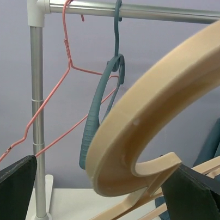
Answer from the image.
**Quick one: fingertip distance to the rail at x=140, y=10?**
11.5 inches.

